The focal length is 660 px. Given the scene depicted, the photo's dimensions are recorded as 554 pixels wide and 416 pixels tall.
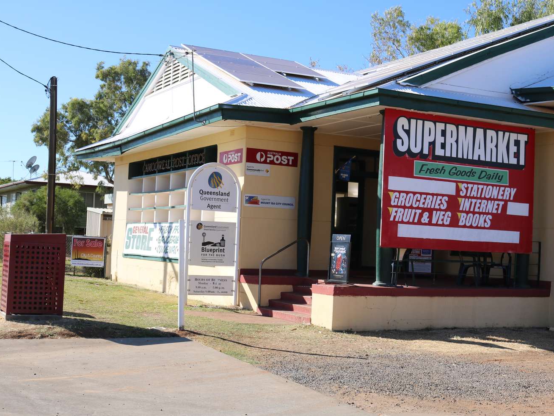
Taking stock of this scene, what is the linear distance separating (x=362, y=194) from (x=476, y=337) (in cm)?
680

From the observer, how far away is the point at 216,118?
1375 centimetres

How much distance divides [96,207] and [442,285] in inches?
1501

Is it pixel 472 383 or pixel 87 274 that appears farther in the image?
pixel 87 274

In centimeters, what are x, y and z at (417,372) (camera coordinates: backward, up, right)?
(-824, -205, 176)

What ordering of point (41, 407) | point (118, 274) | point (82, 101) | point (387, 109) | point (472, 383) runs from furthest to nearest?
1. point (82, 101)
2. point (118, 274)
3. point (387, 109)
4. point (472, 383)
5. point (41, 407)

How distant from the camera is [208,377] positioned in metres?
7.52

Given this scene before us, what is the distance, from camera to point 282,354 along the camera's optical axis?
8.96 metres

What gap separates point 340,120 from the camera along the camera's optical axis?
534 inches

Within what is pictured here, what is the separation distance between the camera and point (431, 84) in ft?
41.9

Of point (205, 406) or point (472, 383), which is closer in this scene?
point (205, 406)

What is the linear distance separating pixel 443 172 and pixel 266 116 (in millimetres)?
3827

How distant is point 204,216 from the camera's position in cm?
1599

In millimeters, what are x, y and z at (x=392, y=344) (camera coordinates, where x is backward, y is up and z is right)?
(-10412, -2149, 1831)

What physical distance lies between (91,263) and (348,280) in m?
11.5

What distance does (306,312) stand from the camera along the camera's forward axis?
40.5 feet

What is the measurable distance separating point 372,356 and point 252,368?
6.76 ft

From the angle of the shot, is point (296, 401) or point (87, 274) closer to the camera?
point (296, 401)

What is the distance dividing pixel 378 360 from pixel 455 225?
4577mm

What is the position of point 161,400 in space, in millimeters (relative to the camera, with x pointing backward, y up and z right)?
(-6563, -1913, -1147)

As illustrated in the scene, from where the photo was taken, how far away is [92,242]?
2106cm

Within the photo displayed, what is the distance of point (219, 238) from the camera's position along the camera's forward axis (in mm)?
12755

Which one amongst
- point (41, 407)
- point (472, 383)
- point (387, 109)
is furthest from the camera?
point (387, 109)
